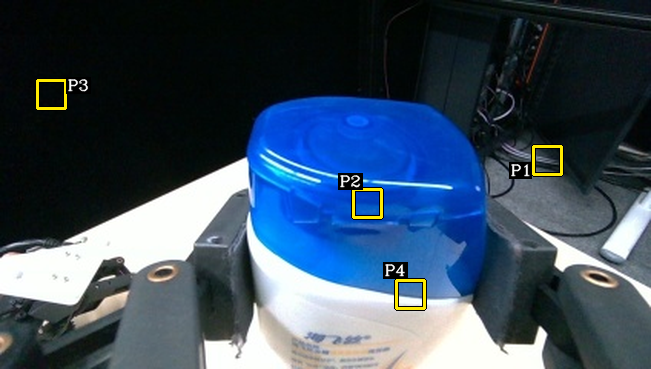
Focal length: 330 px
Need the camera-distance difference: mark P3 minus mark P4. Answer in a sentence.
Mark P3 sits deeper in the scene than mark P4, by 66.1 cm.
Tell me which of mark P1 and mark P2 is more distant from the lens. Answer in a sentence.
In terms of distance to the camera, between mark P1 and mark P2 the larger belongs to mark P1.
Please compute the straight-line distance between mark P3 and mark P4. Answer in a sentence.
Between mark P3 and mark P4, the distance is 93.5 cm.
